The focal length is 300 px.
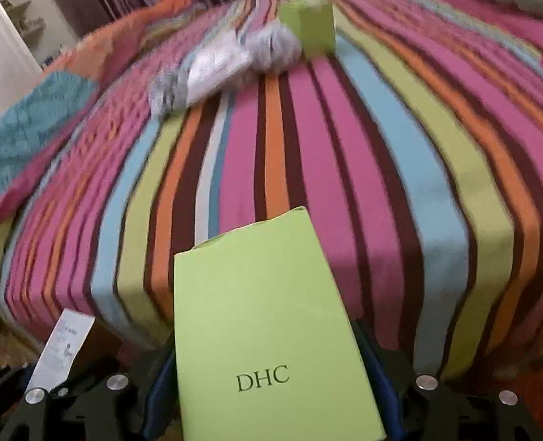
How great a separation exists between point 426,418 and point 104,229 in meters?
0.30

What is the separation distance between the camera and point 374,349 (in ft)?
0.27

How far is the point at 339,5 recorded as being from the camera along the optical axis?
56.1 centimetres

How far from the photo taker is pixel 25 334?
321mm

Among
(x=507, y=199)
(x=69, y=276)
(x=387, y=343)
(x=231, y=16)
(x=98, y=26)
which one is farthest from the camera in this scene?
(x=98, y=26)

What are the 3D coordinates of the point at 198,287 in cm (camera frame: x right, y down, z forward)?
(-2.5, 2.3, 10.0)

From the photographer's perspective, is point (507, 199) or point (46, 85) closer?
point (507, 199)

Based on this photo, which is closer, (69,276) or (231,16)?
(69,276)

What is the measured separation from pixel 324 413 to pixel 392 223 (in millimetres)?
134

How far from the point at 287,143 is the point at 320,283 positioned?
17.3 centimetres

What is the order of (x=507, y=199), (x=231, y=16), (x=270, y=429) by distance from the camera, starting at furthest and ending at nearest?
(x=231, y=16)
(x=507, y=199)
(x=270, y=429)

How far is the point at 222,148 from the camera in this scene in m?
0.27

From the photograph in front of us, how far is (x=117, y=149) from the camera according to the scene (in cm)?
36.9

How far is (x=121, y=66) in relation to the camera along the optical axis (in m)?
0.72

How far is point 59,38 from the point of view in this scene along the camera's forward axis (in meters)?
2.07

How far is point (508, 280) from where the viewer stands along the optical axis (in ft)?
0.51

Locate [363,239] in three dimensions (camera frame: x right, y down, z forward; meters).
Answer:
(0.056, 0.011, 0.176)

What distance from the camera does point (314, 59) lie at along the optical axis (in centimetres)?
34.8

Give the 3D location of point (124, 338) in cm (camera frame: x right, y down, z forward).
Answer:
(-14.8, 11.5, 25.6)

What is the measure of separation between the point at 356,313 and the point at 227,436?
0.463 ft

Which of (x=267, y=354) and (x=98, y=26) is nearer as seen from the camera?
(x=267, y=354)

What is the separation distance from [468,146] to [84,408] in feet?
0.85

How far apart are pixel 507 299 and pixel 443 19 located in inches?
19.76
